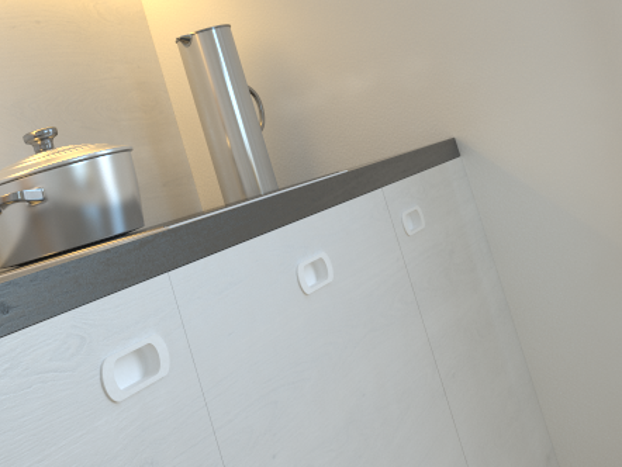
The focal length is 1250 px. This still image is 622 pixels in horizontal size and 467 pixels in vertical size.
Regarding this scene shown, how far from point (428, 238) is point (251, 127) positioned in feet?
1.65

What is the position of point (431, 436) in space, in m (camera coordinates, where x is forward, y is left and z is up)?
(1.91, -0.17, -0.30)

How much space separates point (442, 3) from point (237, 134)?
500 mm

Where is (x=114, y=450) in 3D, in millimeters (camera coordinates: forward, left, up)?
(1092, 170, -186)

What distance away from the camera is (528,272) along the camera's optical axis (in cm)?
257

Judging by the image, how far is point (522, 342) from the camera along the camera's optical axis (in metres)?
2.59

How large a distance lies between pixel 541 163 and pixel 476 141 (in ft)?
0.44

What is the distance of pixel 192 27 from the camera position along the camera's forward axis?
2.72 meters

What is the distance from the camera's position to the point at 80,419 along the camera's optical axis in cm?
105

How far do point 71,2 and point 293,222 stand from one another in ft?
3.45

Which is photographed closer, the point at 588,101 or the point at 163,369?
the point at 163,369

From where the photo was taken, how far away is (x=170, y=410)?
3.94ft

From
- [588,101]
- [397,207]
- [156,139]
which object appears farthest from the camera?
[156,139]

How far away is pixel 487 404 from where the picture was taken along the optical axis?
2244 mm

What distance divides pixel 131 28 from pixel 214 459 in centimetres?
159

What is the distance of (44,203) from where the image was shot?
70.5 inches

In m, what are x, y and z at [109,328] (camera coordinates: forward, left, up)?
(1.13, 0.18, -0.09)

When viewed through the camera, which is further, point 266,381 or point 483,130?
point 483,130

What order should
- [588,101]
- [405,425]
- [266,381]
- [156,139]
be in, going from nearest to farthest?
1. [266,381]
2. [405,425]
3. [588,101]
4. [156,139]

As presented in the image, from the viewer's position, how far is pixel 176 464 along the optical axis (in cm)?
119

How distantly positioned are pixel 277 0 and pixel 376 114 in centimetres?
33

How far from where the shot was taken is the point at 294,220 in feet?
5.33

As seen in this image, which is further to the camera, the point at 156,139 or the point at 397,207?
the point at 156,139
